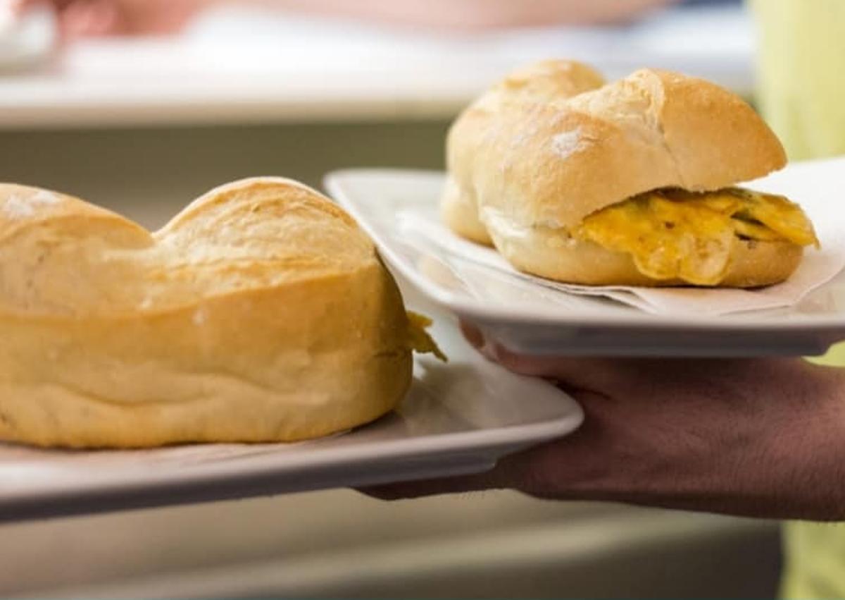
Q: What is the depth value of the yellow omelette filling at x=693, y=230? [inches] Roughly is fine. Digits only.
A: 24
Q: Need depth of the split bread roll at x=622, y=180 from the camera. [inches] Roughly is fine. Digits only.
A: 24
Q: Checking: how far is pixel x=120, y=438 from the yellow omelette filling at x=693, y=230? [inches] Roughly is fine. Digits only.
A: 8
